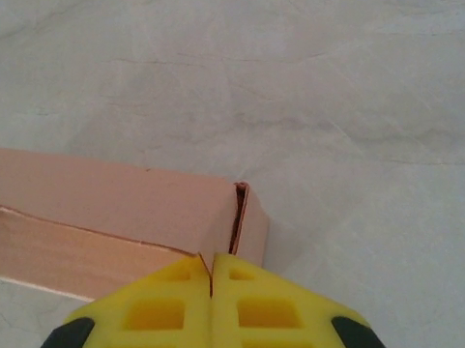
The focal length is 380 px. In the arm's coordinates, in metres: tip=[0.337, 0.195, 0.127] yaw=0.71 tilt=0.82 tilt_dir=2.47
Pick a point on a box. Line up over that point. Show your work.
Box: at (74, 200)
Spot straight below the gripper: (254, 271)
Error right in the picture ≈ -0.039 m
Error up in the picture ≈ 0.020 m
Picture right, in the arm's axes = (cos(yaw), sin(yaw)) = (cos(0.71), sin(0.71)) = (0.758, 0.652)
Picture up, in the arm's axes = (-sin(yaw), cos(yaw)) = (-0.652, 0.758)
Move = error right × picture right + error up × picture up = -0.039 × (0.758, 0.652) + 0.020 × (-0.652, 0.758) = (-0.043, -0.010) m
New position = tip + move = (0.337, 0.195) + (-0.043, -0.010) = (0.294, 0.185) m
Length of the move = √((-0.043)² + (-0.010)²) = 0.044 m
Lined up before the move (within 0.02 m)? 0.044 ≥ 0.02, so no
